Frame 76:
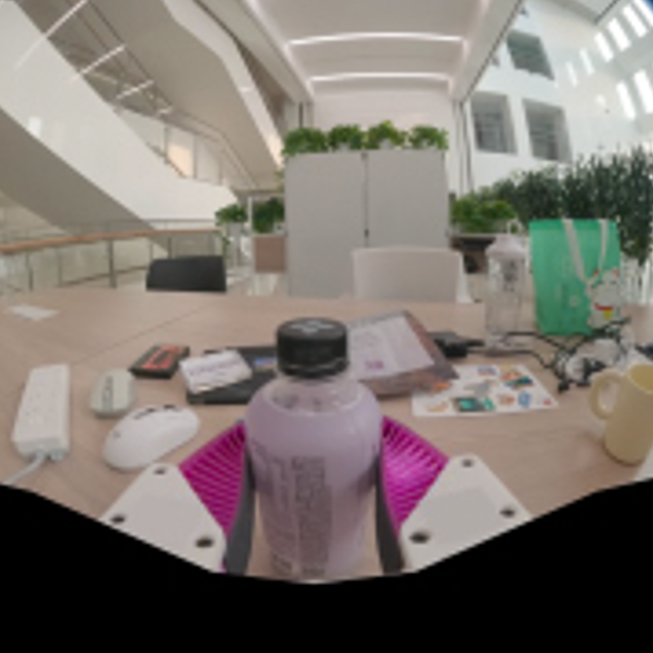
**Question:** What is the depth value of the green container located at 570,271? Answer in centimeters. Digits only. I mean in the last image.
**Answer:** 52

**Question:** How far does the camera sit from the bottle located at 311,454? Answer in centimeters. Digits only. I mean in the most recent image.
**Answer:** 10

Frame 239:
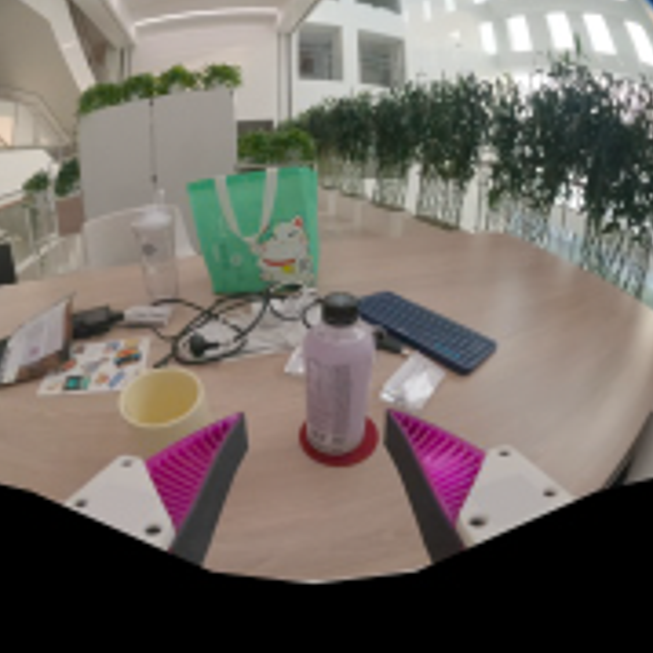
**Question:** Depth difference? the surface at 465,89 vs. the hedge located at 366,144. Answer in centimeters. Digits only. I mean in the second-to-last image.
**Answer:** 287

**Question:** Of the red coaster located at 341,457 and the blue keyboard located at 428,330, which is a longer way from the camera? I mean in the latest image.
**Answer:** blue keyboard

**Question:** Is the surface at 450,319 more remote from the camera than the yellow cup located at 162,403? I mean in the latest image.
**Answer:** Yes

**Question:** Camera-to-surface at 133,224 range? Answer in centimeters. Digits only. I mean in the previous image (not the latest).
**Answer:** 325

